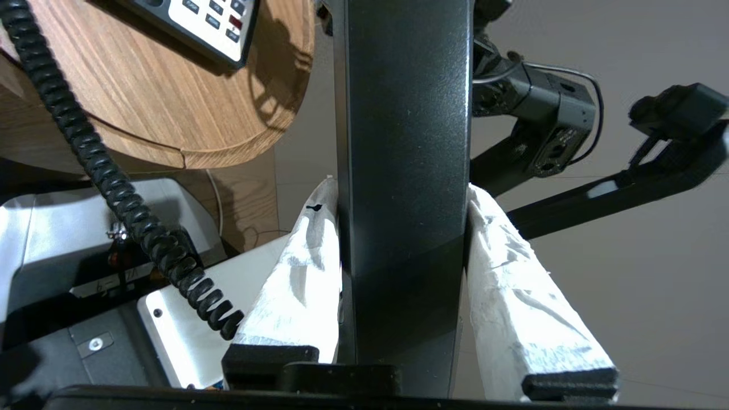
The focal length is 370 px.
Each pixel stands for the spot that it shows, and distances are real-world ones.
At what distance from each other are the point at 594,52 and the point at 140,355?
1046mm

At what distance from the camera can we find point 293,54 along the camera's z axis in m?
0.453

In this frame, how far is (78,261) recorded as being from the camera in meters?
0.551

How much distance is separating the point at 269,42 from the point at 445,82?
36.6 cm

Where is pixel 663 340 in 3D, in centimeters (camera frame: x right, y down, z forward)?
(70.7, 31.5, 88.7)

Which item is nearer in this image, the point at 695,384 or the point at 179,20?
the point at 179,20

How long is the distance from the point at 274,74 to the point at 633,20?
0.847m

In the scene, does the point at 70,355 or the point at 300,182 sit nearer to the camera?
the point at 70,355

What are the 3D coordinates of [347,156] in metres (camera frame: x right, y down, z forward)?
(-0.006, -0.017, 0.118)

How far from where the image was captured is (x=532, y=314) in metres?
0.089

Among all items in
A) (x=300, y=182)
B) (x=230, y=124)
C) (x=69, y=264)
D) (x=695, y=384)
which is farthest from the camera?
(x=300, y=182)

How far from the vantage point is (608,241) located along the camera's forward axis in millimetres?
910

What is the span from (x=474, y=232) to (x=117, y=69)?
292mm

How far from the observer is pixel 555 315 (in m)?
0.088

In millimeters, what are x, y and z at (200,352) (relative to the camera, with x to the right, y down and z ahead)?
(-189, 162, 419)

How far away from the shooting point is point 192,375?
0.412 m

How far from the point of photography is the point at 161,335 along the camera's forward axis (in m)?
0.403

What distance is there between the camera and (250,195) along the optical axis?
1.248m

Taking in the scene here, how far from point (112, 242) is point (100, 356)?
28.5 cm

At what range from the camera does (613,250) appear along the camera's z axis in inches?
35.75

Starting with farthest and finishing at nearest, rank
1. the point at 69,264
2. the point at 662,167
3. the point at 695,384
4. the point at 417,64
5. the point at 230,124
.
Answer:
the point at 695,384 > the point at 69,264 > the point at 230,124 > the point at 662,167 > the point at 417,64

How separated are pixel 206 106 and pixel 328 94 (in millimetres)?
885

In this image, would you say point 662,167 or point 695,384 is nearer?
point 662,167
